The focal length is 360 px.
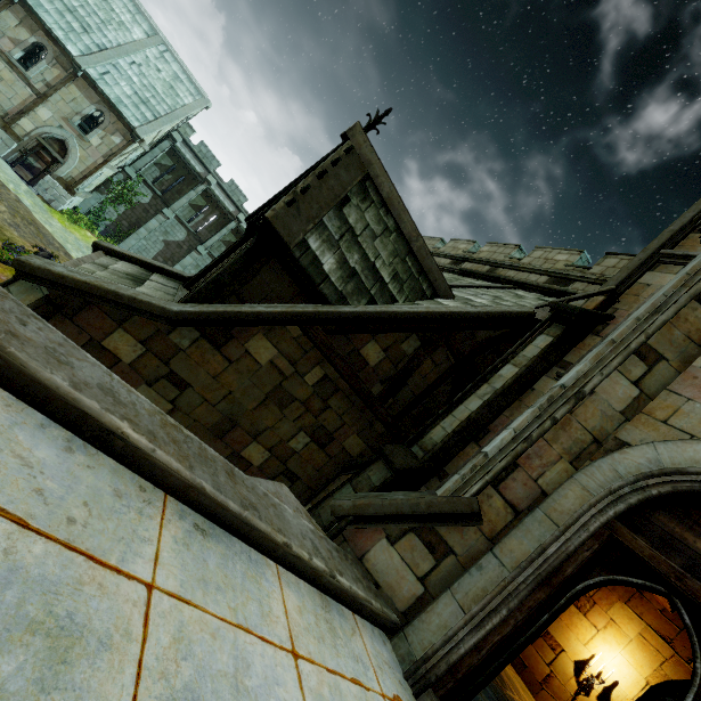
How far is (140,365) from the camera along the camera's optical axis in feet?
21.5

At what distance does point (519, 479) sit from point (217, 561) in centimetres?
358

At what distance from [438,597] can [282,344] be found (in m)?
4.95

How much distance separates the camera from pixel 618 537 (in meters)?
3.75

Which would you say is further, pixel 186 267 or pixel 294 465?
pixel 186 267

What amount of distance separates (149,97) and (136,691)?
109 feet

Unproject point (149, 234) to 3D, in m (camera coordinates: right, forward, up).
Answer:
(-16.73, 30.64, 9.70)

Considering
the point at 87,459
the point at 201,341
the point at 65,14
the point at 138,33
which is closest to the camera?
the point at 87,459

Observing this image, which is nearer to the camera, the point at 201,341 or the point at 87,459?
the point at 87,459

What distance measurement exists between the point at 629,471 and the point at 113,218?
3561 centimetres

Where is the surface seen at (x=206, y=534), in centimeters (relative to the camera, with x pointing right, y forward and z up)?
(-112, 285, -143)

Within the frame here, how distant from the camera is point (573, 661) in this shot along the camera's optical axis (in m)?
8.45

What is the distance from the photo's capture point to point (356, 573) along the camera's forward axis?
166 inches

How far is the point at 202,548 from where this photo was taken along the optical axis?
8.79ft

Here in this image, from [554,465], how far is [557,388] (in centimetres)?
102

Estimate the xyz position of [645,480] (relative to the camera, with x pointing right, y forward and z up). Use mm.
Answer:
(3199, 3912, -1408)

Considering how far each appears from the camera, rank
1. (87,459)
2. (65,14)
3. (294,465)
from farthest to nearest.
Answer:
(65,14)
(294,465)
(87,459)

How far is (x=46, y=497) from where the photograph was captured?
1.94 metres

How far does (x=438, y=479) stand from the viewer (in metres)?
7.63

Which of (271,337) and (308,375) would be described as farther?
(308,375)

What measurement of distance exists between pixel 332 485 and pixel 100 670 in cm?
752

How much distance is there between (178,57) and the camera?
89.8 ft

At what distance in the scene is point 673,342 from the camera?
4.66m
